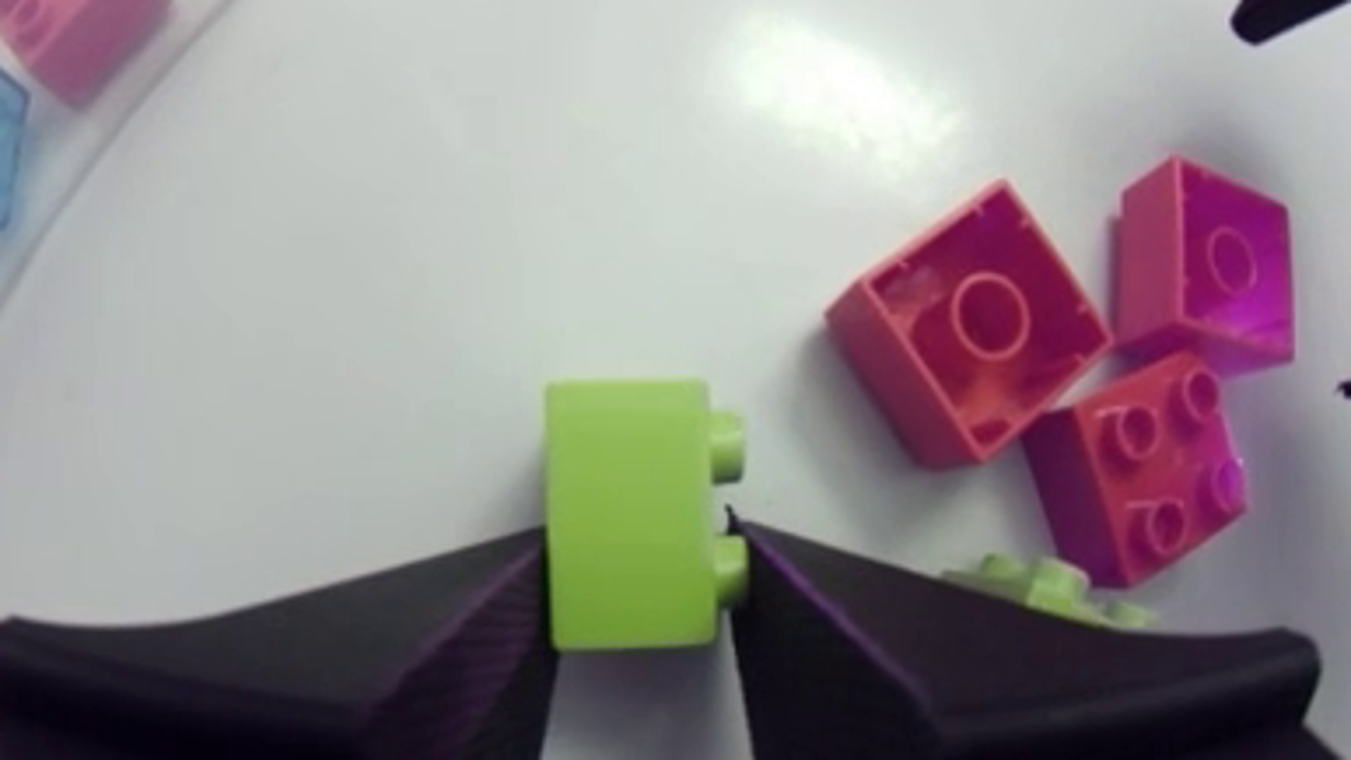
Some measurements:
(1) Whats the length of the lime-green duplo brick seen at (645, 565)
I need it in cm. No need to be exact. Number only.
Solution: 3
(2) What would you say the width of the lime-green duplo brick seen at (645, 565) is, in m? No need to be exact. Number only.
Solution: 0.02
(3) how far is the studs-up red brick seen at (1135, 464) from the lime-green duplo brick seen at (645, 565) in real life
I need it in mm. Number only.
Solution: 78
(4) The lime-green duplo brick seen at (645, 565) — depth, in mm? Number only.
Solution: 88
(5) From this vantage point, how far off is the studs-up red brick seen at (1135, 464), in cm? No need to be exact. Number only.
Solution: 10
